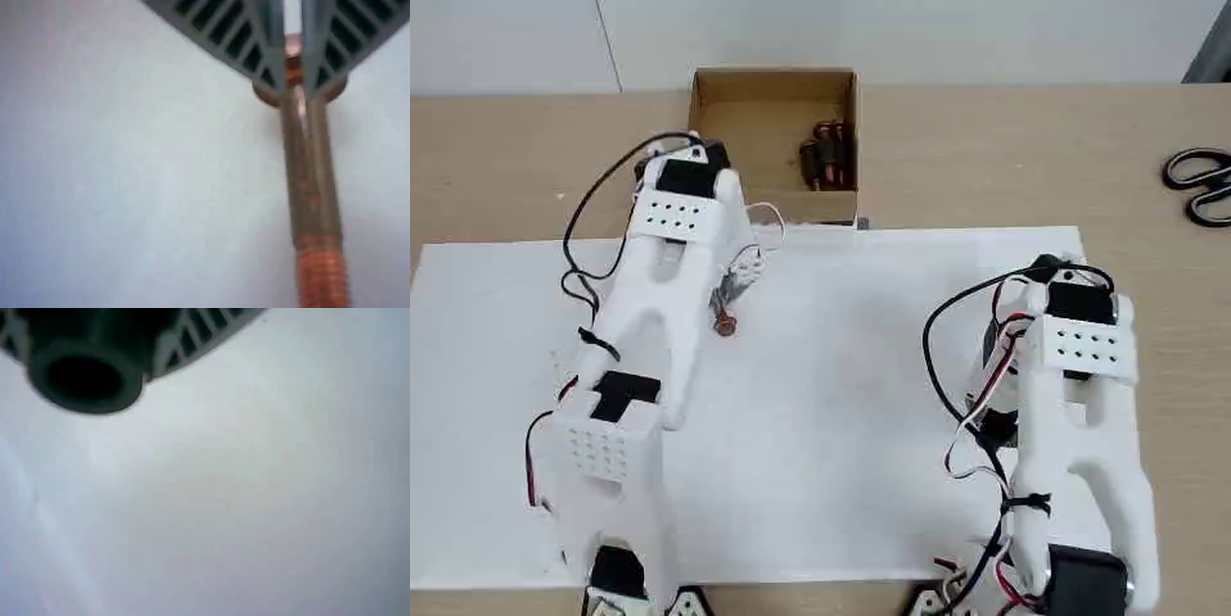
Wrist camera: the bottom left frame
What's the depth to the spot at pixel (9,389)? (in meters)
About 0.161 m.
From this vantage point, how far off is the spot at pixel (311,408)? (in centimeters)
About 16.3 cm.
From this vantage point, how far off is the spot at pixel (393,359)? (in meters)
About 0.147 m.
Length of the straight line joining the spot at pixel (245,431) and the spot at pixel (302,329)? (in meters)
About 0.060 m.
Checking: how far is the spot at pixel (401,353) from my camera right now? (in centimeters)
About 14.5 cm.
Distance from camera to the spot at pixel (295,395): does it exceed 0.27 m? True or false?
False.
